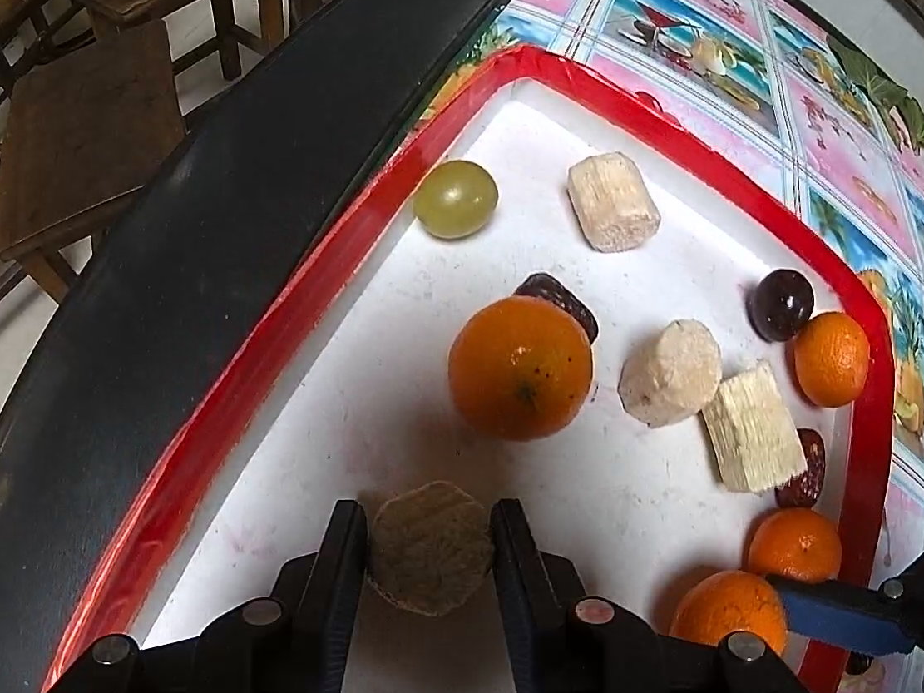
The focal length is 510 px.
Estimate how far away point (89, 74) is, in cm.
50.2
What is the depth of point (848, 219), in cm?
22.0
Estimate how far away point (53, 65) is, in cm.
50.1
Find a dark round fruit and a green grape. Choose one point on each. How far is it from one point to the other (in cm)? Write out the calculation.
Dark round fruit: at (780, 304), depth: about 15.5 cm
Green grape: at (453, 198), depth: about 14.6 cm
Gap across the image: about 12.5 cm
Depth gap = 15.5 - 14.6 = 0.9 cm
Distance = sqrt(gap across the image^2 + depth gap^2) = sqrt(12.5^2 + 0.9^2) = 12.5 cm
